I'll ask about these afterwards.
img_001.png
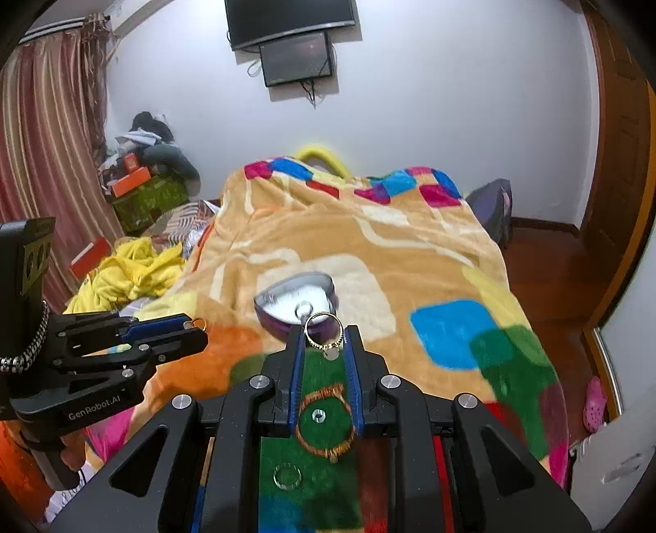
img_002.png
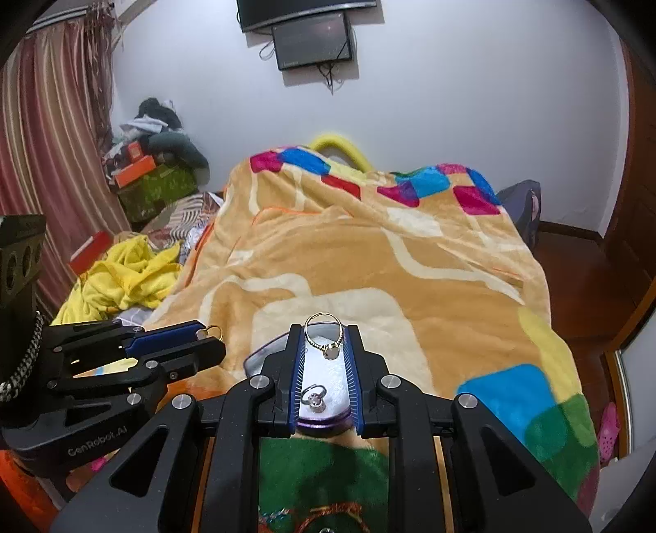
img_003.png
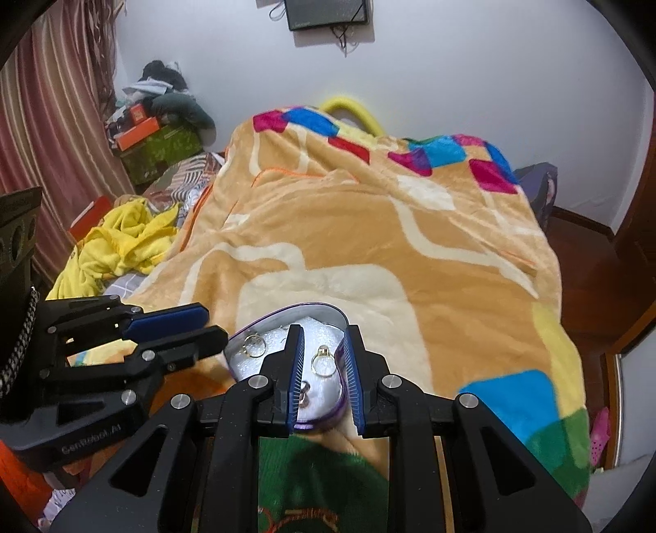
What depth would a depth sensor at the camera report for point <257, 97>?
121.3 centimeters

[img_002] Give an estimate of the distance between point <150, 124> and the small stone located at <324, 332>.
178.9 centimeters

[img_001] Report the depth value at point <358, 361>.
9.0 centimeters

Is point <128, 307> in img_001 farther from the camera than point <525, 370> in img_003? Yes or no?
Yes

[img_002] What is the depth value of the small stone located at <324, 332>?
23.2 centimeters

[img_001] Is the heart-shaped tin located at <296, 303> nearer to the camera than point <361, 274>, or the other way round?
The heart-shaped tin located at <296, 303>

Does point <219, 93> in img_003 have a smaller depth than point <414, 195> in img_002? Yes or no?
No

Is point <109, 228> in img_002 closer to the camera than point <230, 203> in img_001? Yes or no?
No

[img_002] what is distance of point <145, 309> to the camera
50.2 centimeters

